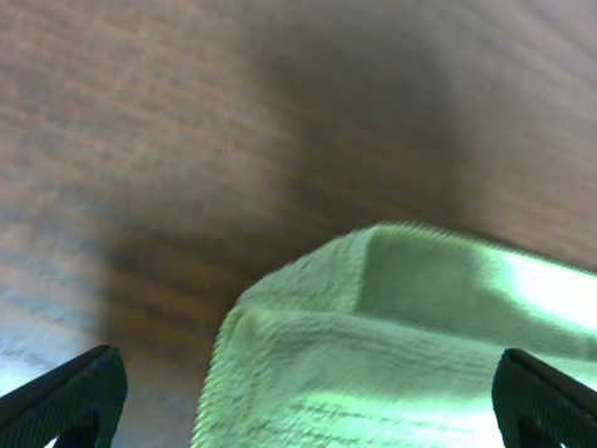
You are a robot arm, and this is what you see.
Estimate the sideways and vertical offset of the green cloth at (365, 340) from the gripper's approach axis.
right: 0.021 m, down: 0.021 m
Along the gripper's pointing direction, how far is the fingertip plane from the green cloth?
0.032 m
